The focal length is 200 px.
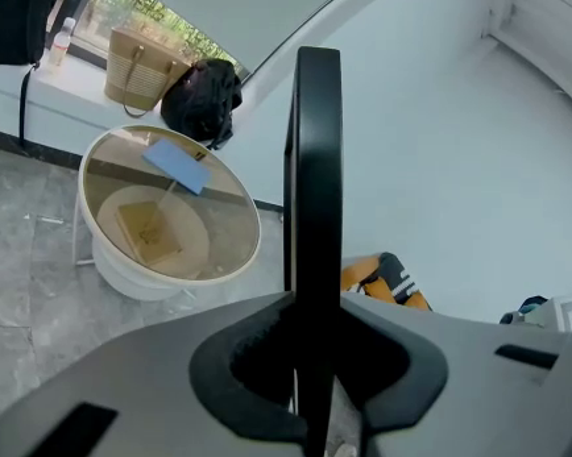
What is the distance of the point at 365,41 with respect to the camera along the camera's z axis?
74.0 centimetres

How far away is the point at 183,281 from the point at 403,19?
1.608 metres

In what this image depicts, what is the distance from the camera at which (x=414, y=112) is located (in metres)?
1.351

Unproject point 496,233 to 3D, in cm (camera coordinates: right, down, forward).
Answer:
(156.5, 11.0, 104.2)

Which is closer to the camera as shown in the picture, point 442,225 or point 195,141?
point 195,141

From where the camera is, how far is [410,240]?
1429mm

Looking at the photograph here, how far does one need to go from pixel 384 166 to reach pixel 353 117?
52.6 centimetres

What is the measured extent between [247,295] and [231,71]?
116.0 cm

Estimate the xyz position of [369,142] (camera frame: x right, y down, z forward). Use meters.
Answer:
(0.758, -0.772, 1.596)

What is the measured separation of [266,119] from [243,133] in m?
0.156

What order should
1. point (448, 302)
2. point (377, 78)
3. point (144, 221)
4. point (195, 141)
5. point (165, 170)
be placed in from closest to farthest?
1. point (165, 170)
2. point (144, 221)
3. point (195, 141)
4. point (377, 78)
5. point (448, 302)

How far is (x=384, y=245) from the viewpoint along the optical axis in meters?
1.550

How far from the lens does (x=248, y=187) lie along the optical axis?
1.470 m

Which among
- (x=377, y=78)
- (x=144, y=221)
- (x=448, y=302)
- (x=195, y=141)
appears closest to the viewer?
(x=144, y=221)

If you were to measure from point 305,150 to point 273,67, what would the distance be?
116.4 centimetres

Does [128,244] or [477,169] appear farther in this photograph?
[477,169]

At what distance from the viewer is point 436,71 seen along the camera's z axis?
1114 millimetres

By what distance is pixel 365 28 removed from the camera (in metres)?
0.667

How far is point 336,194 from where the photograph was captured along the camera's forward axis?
72mm

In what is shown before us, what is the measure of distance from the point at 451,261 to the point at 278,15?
6.514 ft

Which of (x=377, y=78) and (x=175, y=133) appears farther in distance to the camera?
(x=377, y=78)

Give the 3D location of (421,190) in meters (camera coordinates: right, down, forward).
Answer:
(1.090, -0.283, 1.372)

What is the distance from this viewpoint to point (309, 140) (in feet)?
0.223
